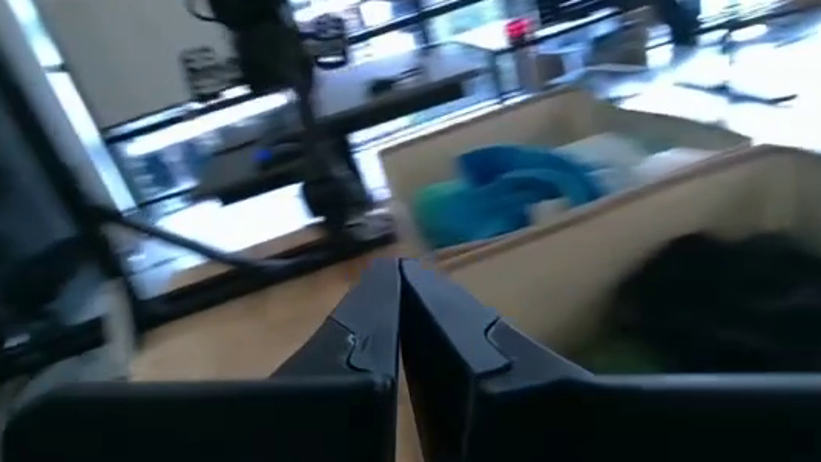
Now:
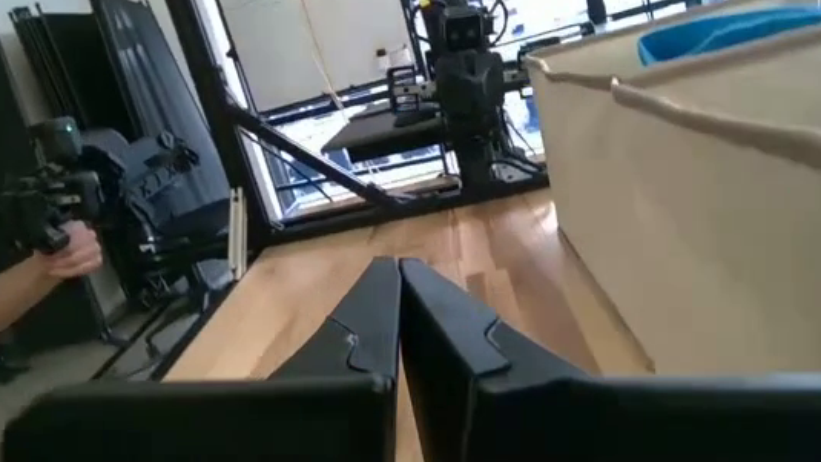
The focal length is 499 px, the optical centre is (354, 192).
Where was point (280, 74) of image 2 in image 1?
[122, 84]
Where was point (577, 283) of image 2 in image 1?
hidden
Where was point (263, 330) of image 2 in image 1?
hidden
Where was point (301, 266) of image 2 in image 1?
[187, 351]
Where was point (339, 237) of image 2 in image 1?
[220, 309]
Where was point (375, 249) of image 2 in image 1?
[256, 325]
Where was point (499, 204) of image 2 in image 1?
[360, 263]
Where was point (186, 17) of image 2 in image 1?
[27, 118]
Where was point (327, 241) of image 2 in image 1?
[208, 316]
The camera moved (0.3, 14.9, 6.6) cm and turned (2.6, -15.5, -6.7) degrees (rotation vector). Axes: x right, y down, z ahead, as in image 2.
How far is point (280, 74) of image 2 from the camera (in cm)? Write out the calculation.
Same point in image 1: (122, 84)
Lens distortion: small
With the camera's turn undone = (122, 84) rotated by (-2.6, 15.5, 6.7) degrees = (283, 98)
Disparity in y = 98 - 74 = 24 px
Pixels from centre = 98 - 192 = -94 px
Depth = (focal length * move down - pixels from centre * move ahead) / disparity = (499 * 14.9 - (-94) * 6.6) / 24 = (7435.1 - (-620.4)) / 24 = 8055.5 / 24 = 335.6 cm
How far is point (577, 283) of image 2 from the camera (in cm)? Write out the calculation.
Same point in image 1: hidden, so can't triangulate
Depth by eye ~ 46.1 cm
